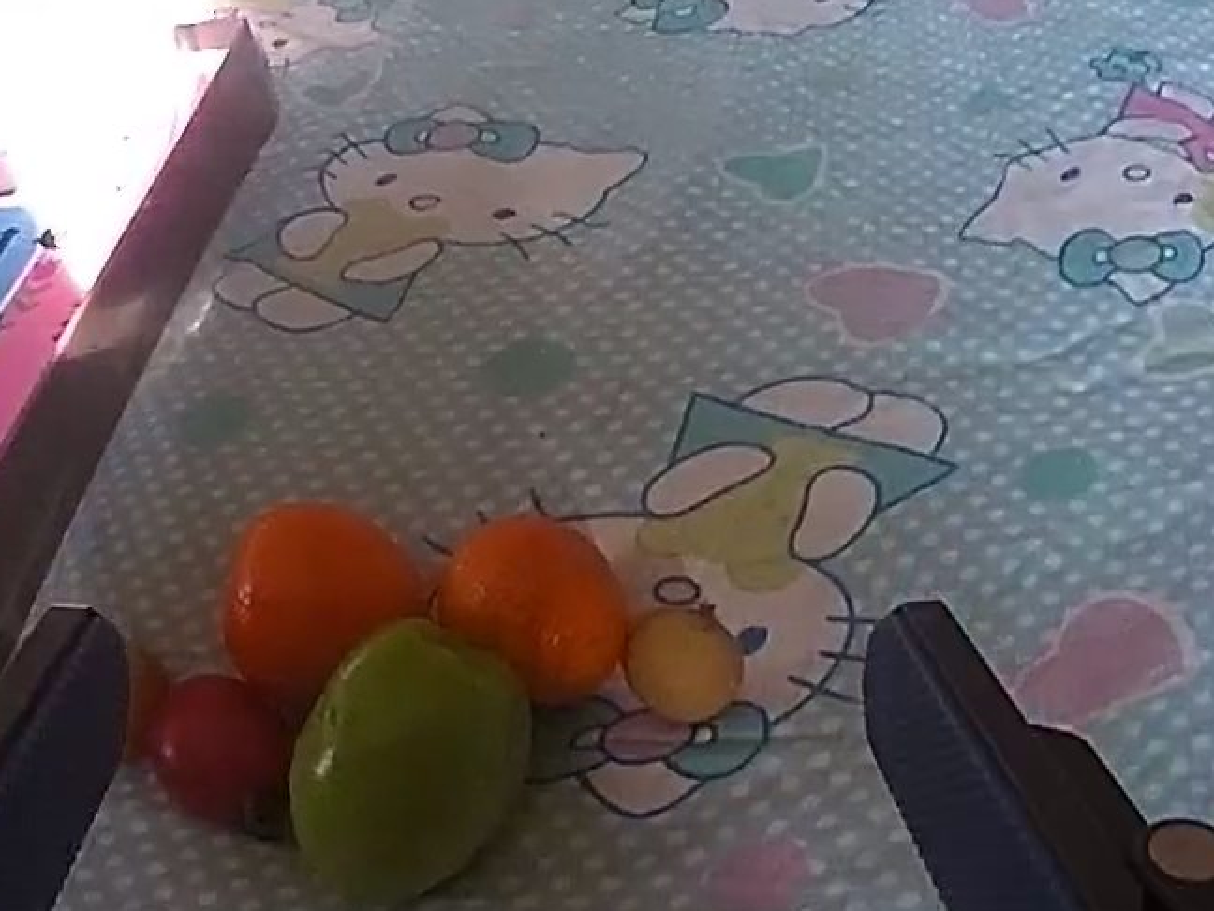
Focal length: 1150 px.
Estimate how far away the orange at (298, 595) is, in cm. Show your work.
True span ≈ 4.0 cm
Edge pixels: (227, 652), (383, 528)
Span in the image = sqrt((383 - 227)^2 + (652 - 528)^2) = 199 px
Distance = focal length * true span / span in the image = 1150 * 4.0 / 199 = 23.1 cm
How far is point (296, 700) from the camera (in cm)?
21.3
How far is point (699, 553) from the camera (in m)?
0.240
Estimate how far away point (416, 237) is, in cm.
33.7
